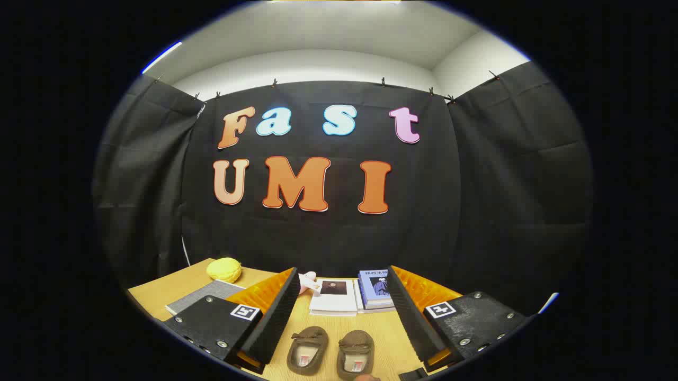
**Between point (321,82) and the white booklet located at (333,296), what's closest to the camera?**
Closer: the white booklet located at (333,296)

**I need to know: is point (426,267) over 45 cm from the camera? True or false?**
True

**If you measured straight from the white booklet located at (333,296) to point (321,82) with a ruler, what would you get?**
They're about 135.6 cm apart.

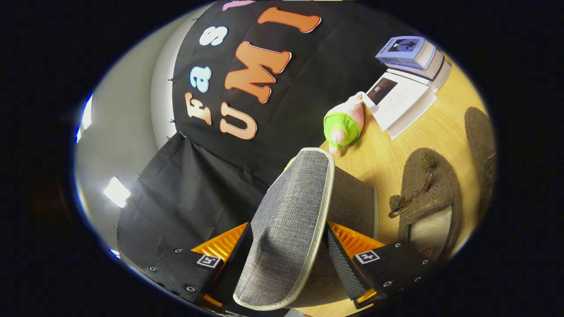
**Between the grey fabric storage box located at (352,198) and the light wooden bench located at (383,163), what's closest to the camera?**
Closer: the grey fabric storage box

**I need to know: is point (278,107) over 100 cm from the camera? True or false?**
False

**If you measured straight from point (198,109) to the light wooden bench located at (383,163) with a ruler, what would you get?**
They're about 120.6 cm apart.

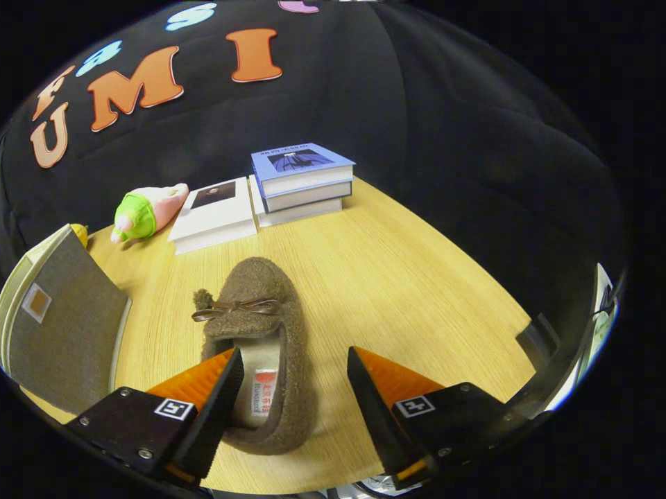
**Between the white book located at (213,211) and the wooden table located at (401,290), what's closest to the camera?**
Closer: the wooden table

**I need to know: is the brown fuzzy slipper located at (260,326) over 40 cm from the camera? True or false?**
False

**If you measured straight from point (333,111) to the white book located at (213,211) with a ruler, what would you get?**
They're about 57.5 cm apart.

